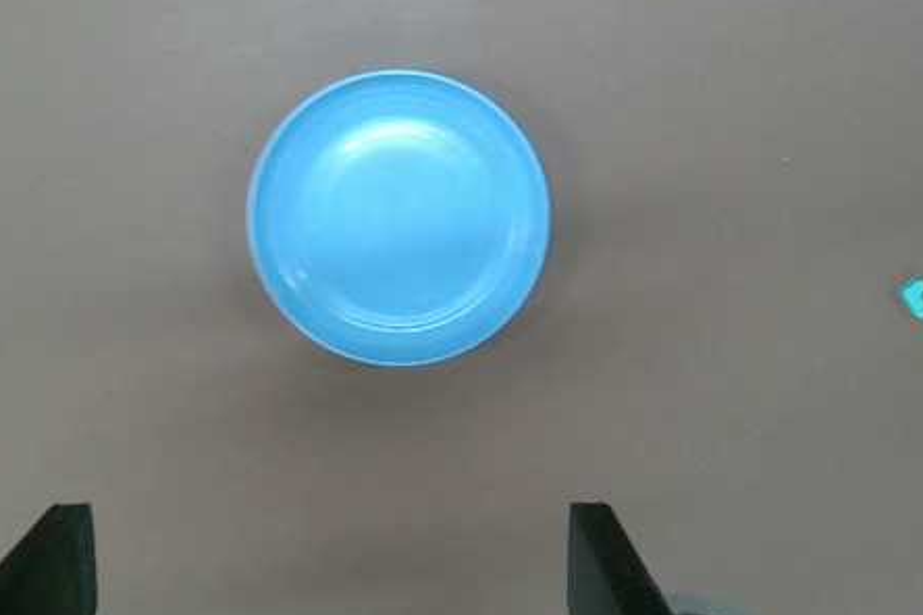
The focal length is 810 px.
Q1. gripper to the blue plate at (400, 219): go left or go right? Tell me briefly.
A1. From what I can see, right.

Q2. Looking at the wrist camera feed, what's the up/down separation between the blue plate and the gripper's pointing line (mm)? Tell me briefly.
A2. 27 millimetres up relative to the gripper axis.

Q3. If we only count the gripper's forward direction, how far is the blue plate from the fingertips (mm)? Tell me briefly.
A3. 390 millimetres from the fingertips.

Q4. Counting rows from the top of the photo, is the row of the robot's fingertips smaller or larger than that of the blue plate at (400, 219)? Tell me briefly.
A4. The row number is larger for the robot's fingertips.

